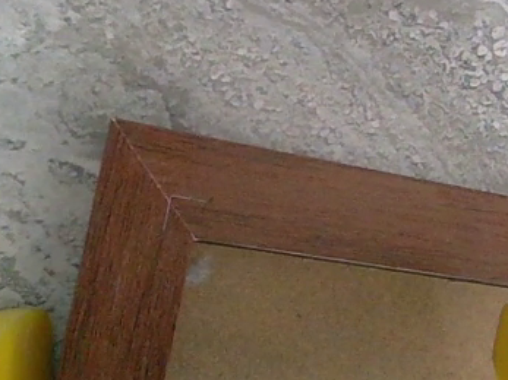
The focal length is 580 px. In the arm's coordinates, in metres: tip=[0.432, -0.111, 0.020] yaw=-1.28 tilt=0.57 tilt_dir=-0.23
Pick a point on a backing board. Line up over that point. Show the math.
Backing board: at (346, 354)
Going straight down, the gripper lands at: (270, 332)
Offset right in the image: about 0.014 m
Offset up in the image: about -0.006 m
Image right, in the arm's axes = (cos(yaw), sin(yaw)) = (cos(-1.28), sin(-1.28)) = (0.287, -0.958)
Image up, in the arm's axes = (-sin(yaw), cos(yaw)) = (0.958, 0.287)
Move = offset right * image right + offset up * image up = 0.014 * (0.287, -0.958) + (-0.006) * (0.958, 0.287) = (-0.002, -0.015) m
New position = tip + move = (0.432, -0.111) + (-0.002, -0.015) = (0.430, -0.126) m
Length of the move = sqrt((-0.002)^2 + (-0.015)^2) = 0.015 m
Lined up already (within 0.02 m)? 0.015 < 0.02, so yes
